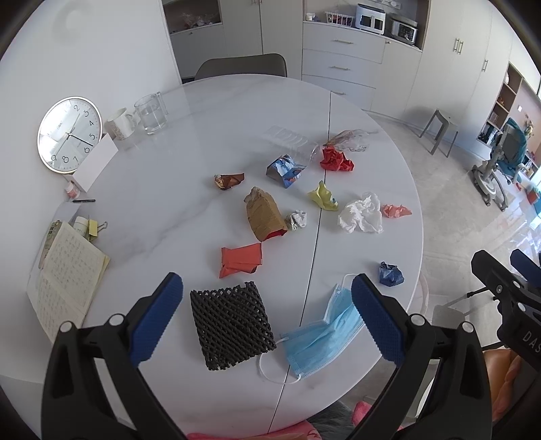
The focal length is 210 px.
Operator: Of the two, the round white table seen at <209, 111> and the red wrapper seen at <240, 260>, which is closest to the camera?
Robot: The red wrapper is the nearer one.
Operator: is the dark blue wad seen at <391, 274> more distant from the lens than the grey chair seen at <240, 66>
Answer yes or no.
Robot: No
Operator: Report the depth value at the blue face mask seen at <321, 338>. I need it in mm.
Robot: Approximately 247 mm.
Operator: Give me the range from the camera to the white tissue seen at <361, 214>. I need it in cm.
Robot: It's 38.2 cm away.
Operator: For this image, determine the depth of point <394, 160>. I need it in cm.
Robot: Estimated at 46.4 cm.
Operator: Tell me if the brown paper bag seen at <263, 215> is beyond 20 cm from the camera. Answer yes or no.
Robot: Yes
